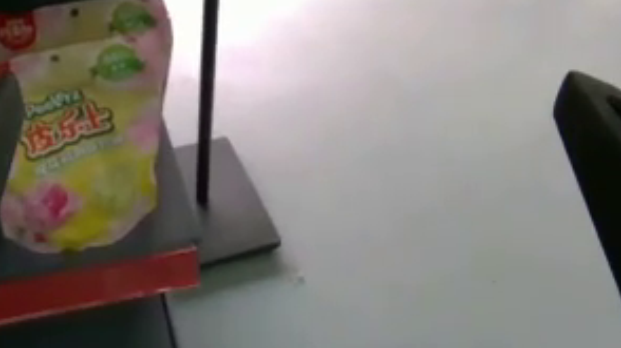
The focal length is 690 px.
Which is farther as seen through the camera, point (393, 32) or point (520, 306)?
point (393, 32)

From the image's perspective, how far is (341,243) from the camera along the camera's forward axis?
1420 millimetres

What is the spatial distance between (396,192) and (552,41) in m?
0.819

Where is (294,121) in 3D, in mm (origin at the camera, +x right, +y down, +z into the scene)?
(-37, -122, 1625)

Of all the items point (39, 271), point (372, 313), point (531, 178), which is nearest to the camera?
point (39, 271)

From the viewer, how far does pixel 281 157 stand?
154.1cm

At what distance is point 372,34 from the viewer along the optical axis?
1896 mm

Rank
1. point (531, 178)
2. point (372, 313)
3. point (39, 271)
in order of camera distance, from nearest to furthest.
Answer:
1. point (39, 271)
2. point (372, 313)
3. point (531, 178)

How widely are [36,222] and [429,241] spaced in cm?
99.1

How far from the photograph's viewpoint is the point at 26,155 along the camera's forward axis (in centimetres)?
57.3

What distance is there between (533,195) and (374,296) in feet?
1.610

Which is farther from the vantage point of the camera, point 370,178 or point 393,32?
point 393,32

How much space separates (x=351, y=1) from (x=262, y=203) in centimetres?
80.3

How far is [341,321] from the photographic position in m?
1.308

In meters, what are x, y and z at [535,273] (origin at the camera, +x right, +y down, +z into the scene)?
(0.447, 0.197, 1.472)

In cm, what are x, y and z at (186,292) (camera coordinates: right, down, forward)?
(-22.5, 21.6, 127.1)

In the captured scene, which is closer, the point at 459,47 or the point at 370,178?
the point at 370,178

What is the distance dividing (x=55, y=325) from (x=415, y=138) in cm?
94.8

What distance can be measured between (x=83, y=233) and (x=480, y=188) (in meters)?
1.126

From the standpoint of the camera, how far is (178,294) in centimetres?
126.8

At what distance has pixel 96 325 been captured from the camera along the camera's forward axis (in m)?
1.033

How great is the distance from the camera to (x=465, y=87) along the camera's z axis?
1.826m

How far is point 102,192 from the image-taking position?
0.628m
